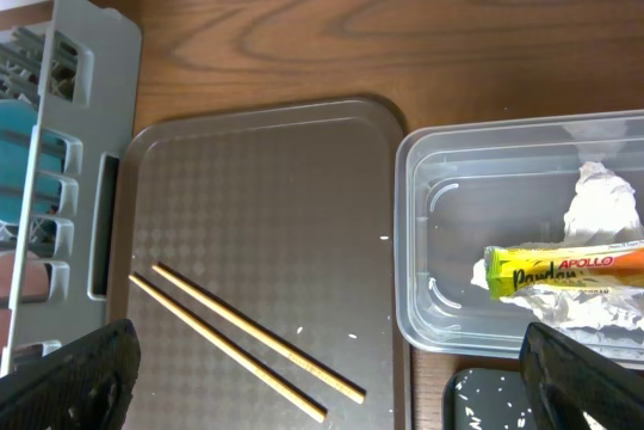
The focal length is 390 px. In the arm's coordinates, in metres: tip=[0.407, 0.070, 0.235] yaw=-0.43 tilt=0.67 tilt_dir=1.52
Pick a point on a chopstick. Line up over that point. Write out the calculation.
Chopstick: pixel (286, 351)
Where the gripper would land: (407, 307)
Error right in the image ≈ -0.108 m
Error up in the image ≈ -0.041 m
Image right, in the arm's axes = (cos(yaw), sin(yaw)) = (cos(-0.43), sin(-0.43)) = (0.909, -0.417)
Image up, in the arm's axes = (-sin(yaw), cos(yaw)) = (0.417, 0.909)
Move = error right · image right + error up · image up = -0.108 · (0.909, -0.417) + (-0.041) · (0.417, 0.909) = (-0.115, 0.008) m
Target = tip + move = (0.407, 0.070) + (-0.115, 0.008) = (0.292, 0.078) m
Length of the move = √((-0.115)² + 0.008²) = 0.115 m
Already lined up (within 0.02 m)? 0.115 ≥ 0.02, so no
